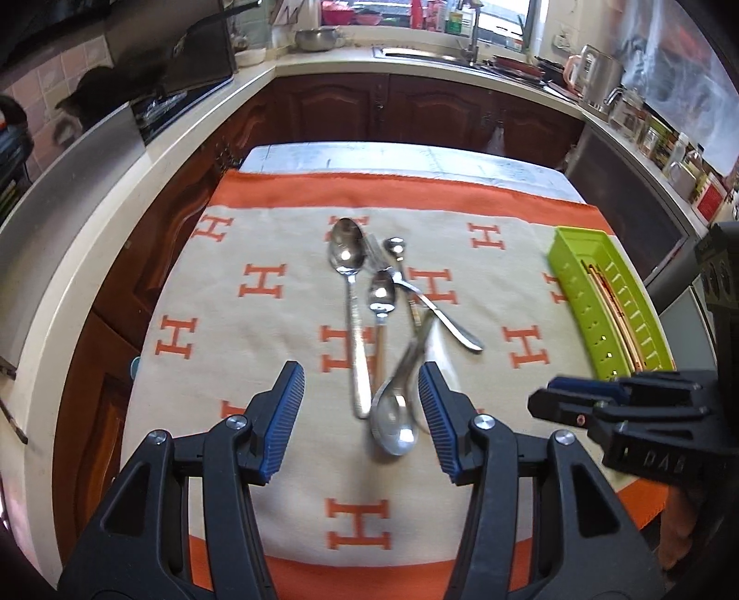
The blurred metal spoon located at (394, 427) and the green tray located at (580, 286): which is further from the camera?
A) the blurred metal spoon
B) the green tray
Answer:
B) the green tray
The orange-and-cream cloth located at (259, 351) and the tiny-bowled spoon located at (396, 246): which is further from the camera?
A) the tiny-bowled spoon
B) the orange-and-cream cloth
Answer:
A) the tiny-bowled spoon
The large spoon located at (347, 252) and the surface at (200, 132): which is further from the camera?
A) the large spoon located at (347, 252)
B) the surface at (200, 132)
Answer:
B) the surface at (200, 132)
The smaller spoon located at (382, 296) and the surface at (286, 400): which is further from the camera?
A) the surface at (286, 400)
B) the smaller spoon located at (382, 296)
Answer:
B) the smaller spoon located at (382, 296)
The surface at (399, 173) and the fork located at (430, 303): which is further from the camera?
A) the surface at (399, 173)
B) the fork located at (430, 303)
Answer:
A) the surface at (399, 173)
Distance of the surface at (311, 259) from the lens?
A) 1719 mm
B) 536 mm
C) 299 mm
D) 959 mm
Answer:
C) 299 mm
